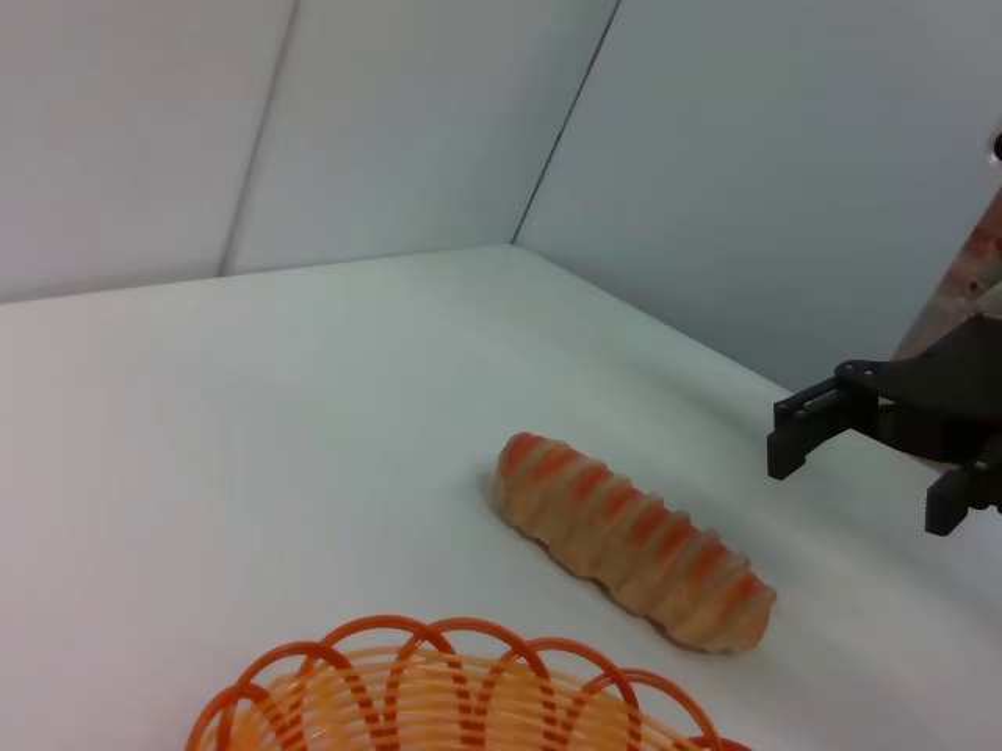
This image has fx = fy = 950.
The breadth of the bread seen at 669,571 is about 48 mm.
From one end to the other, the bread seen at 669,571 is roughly 143 mm.
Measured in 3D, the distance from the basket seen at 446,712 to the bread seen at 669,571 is 157 mm.
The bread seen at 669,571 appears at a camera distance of 428 mm.
